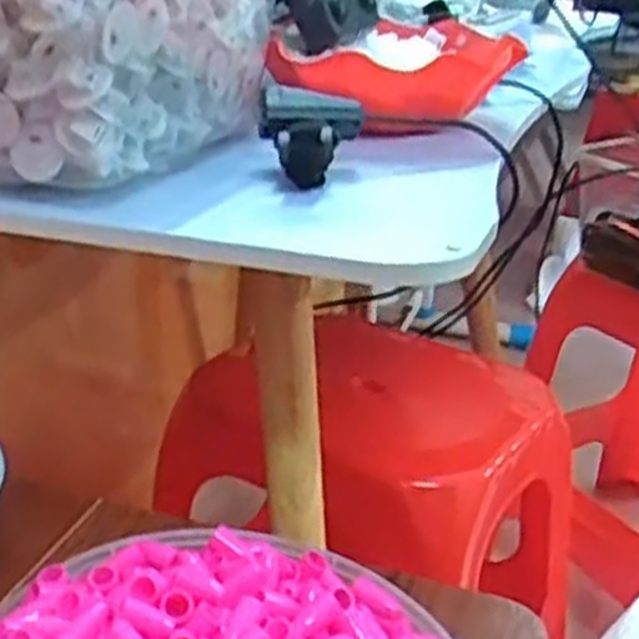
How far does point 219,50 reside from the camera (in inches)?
26.58

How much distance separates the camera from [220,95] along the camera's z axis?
697 mm

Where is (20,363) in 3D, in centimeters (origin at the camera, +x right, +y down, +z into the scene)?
(-48.9, 7.3, 157.8)

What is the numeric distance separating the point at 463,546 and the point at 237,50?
17.56 inches

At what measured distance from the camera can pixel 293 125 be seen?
66.4cm

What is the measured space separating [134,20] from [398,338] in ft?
1.608

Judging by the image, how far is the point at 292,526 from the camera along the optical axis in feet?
2.152

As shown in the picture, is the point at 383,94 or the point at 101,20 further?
the point at 383,94

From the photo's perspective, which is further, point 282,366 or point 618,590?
point 618,590

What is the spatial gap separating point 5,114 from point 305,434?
0.889ft

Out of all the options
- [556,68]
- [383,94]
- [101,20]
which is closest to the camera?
[101,20]

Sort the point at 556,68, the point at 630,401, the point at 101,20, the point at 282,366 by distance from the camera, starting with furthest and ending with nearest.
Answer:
1. the point at 630,401
2. the point at 556,68
3. the point at 282,366
4. the point at 101,20

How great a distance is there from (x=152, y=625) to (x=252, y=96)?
0.466m

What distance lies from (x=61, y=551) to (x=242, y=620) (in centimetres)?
21.1

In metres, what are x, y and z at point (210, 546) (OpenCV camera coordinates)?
(-0.054, 0.113, 0.479)

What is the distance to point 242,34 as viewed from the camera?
2.339 ft

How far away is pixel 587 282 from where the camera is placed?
117.6cm

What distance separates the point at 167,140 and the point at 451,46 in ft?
1.079

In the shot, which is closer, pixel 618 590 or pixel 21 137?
pixel 21 137

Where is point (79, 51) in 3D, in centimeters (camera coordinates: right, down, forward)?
(-13.2, -14.6, 54.3)

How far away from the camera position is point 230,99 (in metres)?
0.722

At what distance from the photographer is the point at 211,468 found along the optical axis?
877mm

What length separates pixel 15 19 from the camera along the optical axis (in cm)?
53.8
